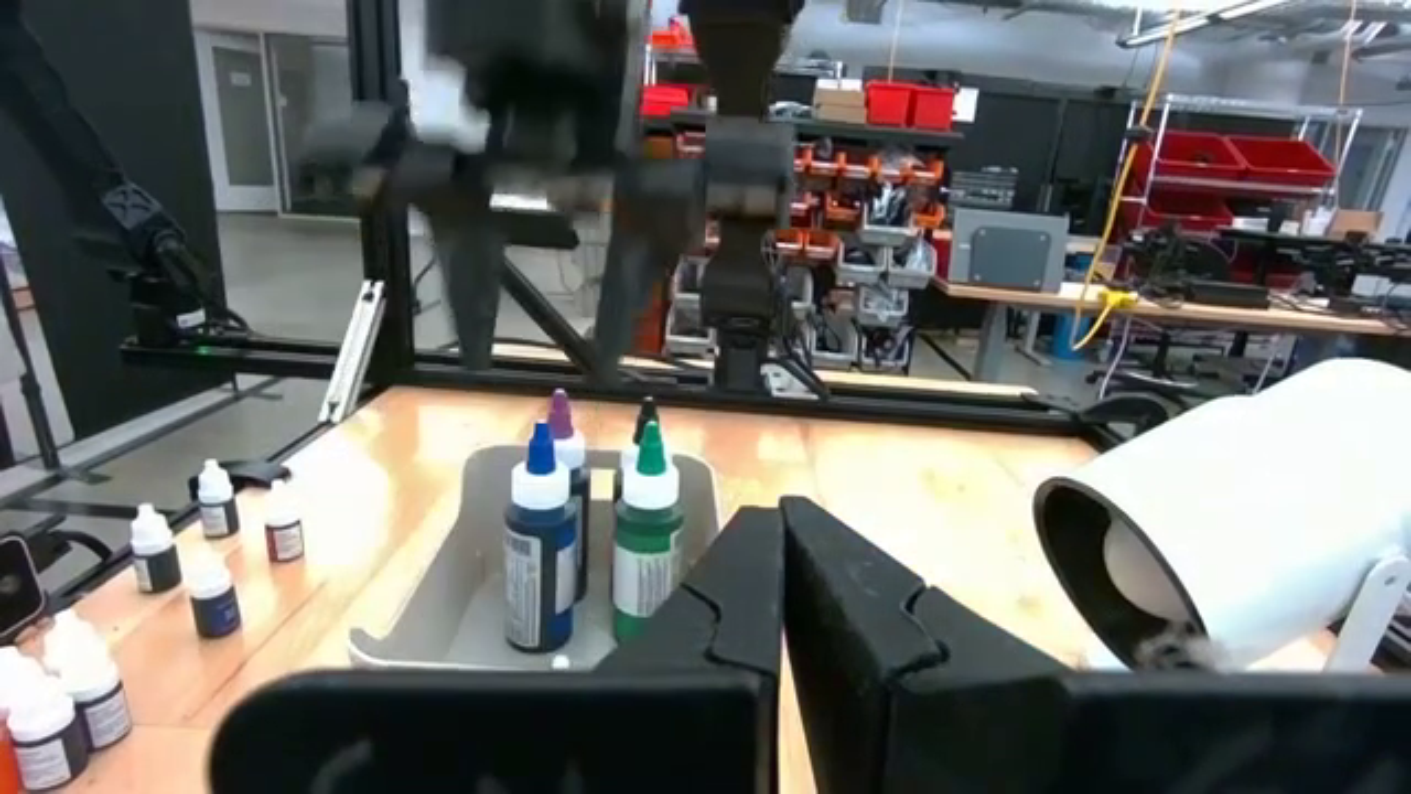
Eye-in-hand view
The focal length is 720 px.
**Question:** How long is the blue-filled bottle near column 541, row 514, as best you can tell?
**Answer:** 11.6 centimetres

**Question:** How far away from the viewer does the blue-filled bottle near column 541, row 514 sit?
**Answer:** 33.8 centimetres

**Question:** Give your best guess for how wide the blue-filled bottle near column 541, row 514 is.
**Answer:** 3.3 centimetres

